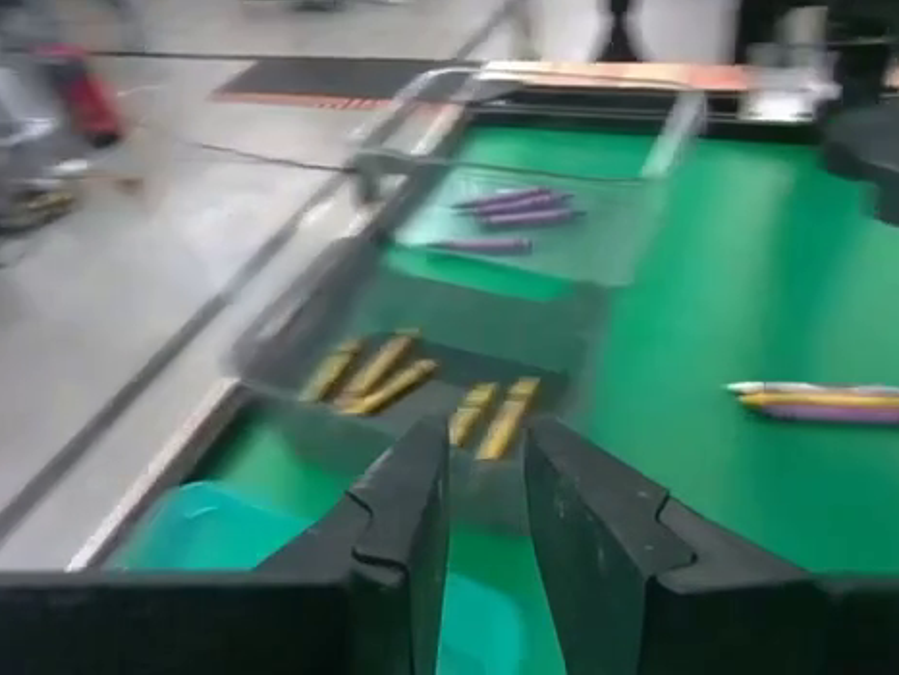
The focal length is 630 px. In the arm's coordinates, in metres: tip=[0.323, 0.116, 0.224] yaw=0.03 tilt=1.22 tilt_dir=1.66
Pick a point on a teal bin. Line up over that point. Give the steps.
Teal bin: pixel (205, 531)
Spot straight below the gripper: below the image
Error right in the image ≈ -0.161 m
Error up in the image ≈ 0.112 m
Image right, in the arm's axes = (cos(yaw), sin(yaw)) = (cos(0.03), sin(0.03)) = (1.000, 0.030)
Image up, in the arm's axes = (-sin(yaw), cos(yaw)) = (-0.030, 1.000)
Move = error right × image right + error up × image up = -0.161 × (1.000, 0.030) + 0.112 × (-0.030, 1.000) = (-0.164, 0.107) m
Goal = tip + move = (0.323, 0.116) + (-0.164, 0.107) = (0.159, 0.223) m
Distance to move = √((-0.164)² + 0.107²) = 0.196 m
Lined up already (within 0.02 m)? 0.196 ≥ 0.02, so no
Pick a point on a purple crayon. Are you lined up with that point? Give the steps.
Purple crayon: pixel (815, 413)
Spot straight below the gripper: below the image
Error right in the image ≈ 0.181 m
Error up in the image ≈ 0.174 m
Image right, in the arm's axes = (cos(yaw), sin(yaw)) = (cos(0.03), sin(0.03)) = (1.000, 0.030)
Image up, in the arm's axes = (-sin(yaw), cos(yaw)) = (-0.030, 1.000)
Move = error right × image right + error up × image up = 0.181 × (1.000, 0.030) + 0.174 × (-0.030, 1.000) = (0.176, 0.179) m
Goal = tip + move = (0.323, 0.116) + (0.176, 0.179) = (0.499, 0.295) m
Distance to move = √(0.176² + 0.179²) = 0.251 m
Lined up (within 0.02 m)? 0.251 ≥ 0.02, so no
